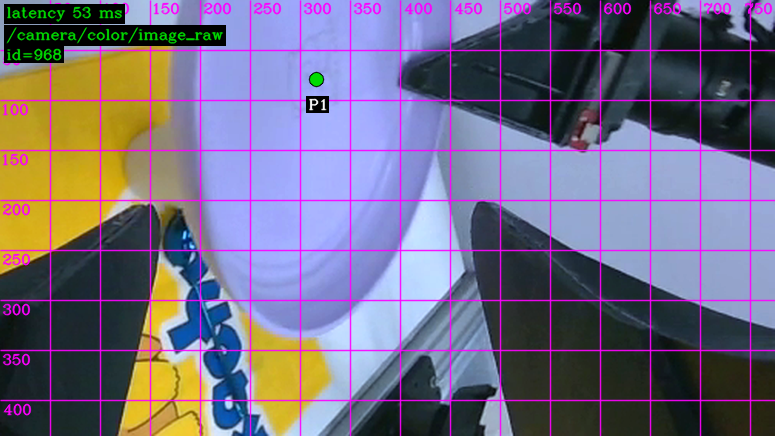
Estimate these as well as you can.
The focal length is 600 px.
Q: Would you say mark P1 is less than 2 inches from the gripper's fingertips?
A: No
